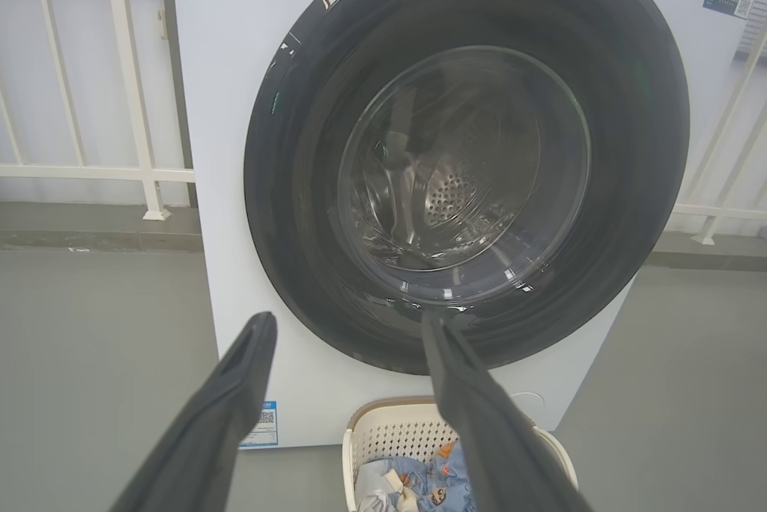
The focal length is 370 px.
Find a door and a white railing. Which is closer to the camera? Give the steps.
Door: at (299, 219), depth ≈ 39.8 cm
White railing: at (30, 170), depth ≈ 103.9 cm
Comparison: 39.8 < 103.9
Closer: door
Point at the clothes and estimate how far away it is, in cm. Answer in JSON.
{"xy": [435, 489], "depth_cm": 52.7}
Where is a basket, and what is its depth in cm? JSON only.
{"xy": [383, 442], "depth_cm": 57.2}
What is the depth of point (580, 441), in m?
0.672
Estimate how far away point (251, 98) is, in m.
0.345
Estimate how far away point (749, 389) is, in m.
0.816
